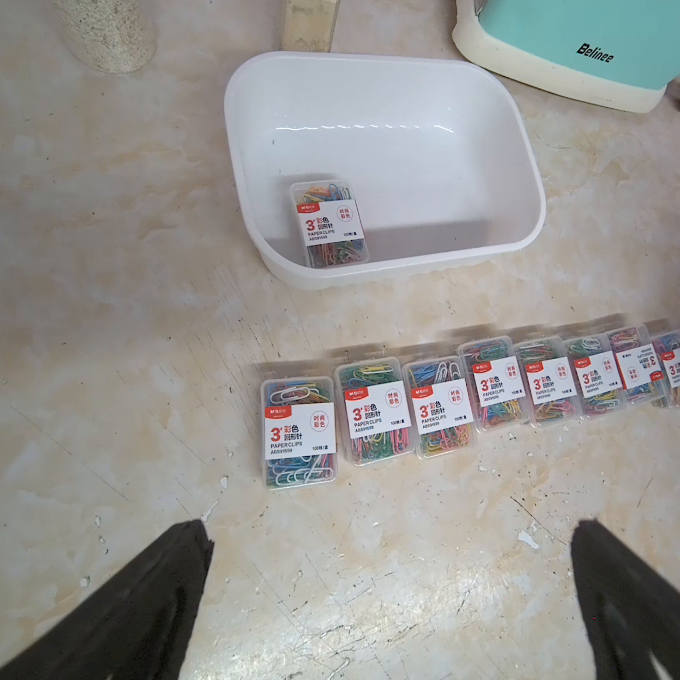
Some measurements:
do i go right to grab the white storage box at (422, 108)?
Yes.
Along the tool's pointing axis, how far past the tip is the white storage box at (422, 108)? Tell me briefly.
35.0 cm from the fingertips.
